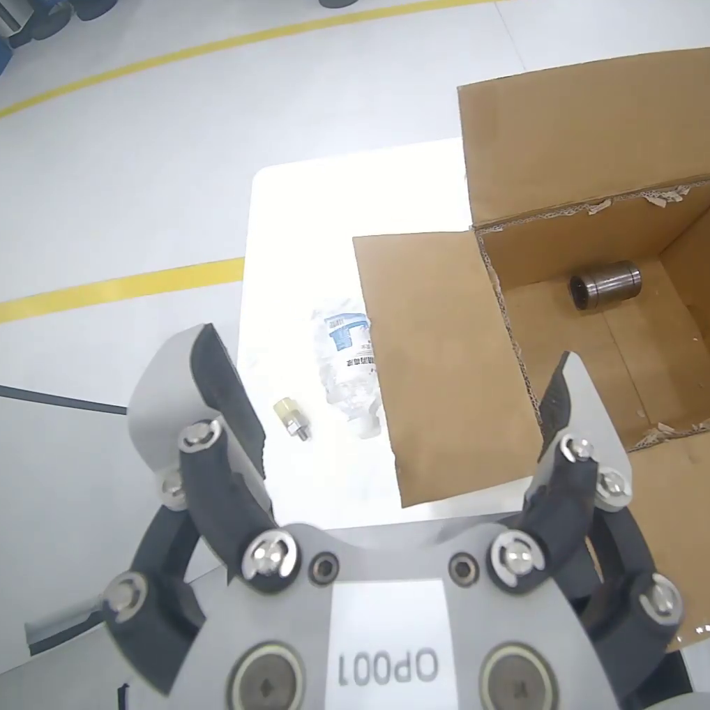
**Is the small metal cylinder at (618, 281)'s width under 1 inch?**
no

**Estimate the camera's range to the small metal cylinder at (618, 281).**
approx. 16.2 inches

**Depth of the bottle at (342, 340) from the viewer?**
approx. 16.5 inches

